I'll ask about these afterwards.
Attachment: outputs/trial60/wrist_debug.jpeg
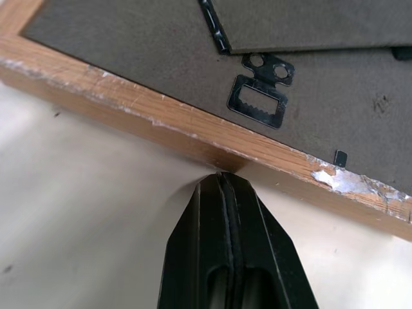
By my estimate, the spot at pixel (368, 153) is 10.4 centimetres from the camera.
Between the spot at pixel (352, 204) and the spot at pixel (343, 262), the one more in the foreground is the spot at pixel (352, 204).
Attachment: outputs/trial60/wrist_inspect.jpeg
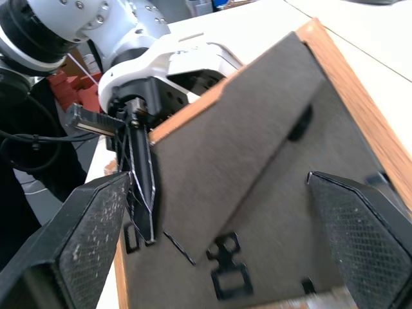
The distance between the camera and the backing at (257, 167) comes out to 11.0 centimetres.
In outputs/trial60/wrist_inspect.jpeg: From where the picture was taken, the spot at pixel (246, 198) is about 11.1 centimetres away.
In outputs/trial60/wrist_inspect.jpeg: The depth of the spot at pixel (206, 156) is 12.4 centimetres.
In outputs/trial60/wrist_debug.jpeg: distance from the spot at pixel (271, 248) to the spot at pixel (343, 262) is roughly 8.1 centimetres
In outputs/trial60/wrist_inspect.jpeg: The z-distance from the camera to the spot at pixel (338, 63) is 10.3 centimetres.
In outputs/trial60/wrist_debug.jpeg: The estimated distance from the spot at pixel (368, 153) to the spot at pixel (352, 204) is 2.7 centimetres.
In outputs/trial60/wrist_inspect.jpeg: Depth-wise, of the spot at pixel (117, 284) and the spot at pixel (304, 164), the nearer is the spot at pixel (304, 164).
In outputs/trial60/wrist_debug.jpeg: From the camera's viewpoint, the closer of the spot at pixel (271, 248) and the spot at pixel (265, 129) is the spot at pixel (271, 248).
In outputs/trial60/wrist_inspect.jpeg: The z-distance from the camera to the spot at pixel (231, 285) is 10.8 centimetres.
